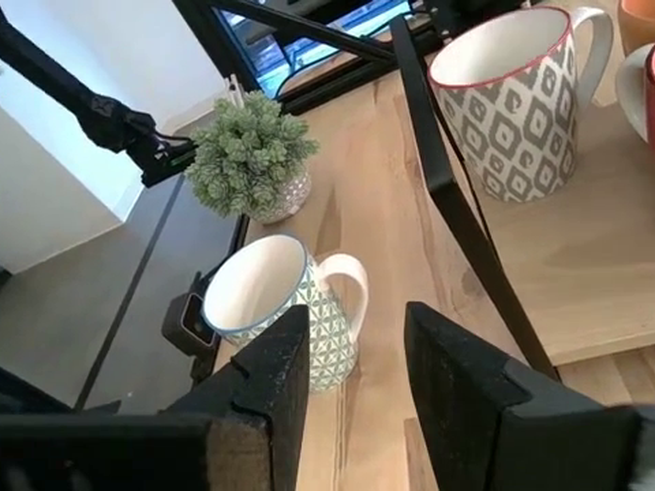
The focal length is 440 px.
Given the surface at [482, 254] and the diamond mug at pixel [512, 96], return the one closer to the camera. the surface at [482, 254]
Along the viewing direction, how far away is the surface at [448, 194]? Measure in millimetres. 182 mm
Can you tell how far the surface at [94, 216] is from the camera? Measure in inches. 119.1 in
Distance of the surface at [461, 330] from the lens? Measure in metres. 0.088 m
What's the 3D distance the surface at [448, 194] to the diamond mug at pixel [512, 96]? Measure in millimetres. 114 mm
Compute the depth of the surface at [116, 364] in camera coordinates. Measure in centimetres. 200.1 cm
